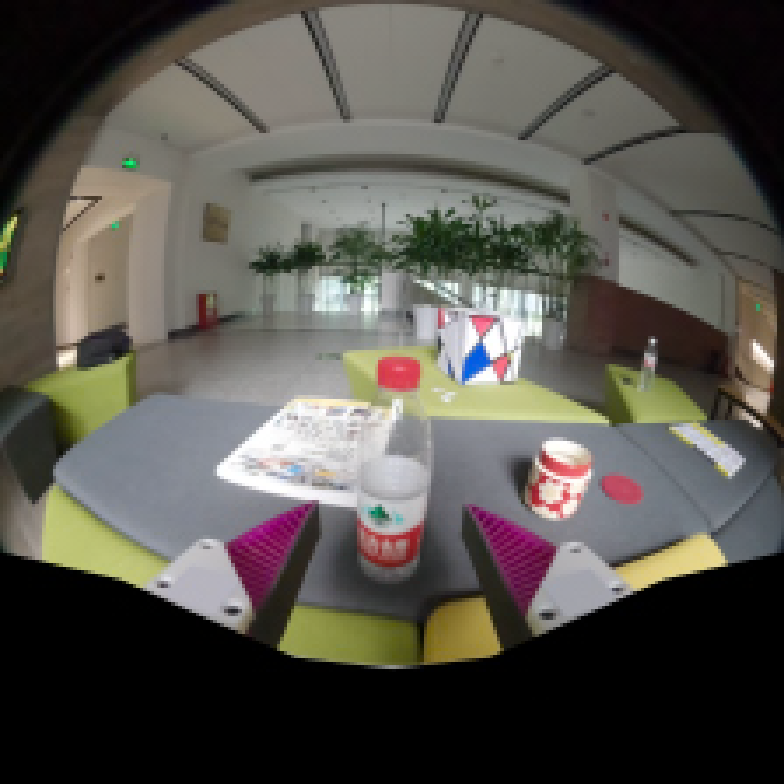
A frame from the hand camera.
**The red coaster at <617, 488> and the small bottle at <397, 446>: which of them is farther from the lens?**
the red coaster

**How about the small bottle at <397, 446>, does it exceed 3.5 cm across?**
yes

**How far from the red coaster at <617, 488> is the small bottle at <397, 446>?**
~45.1 cm

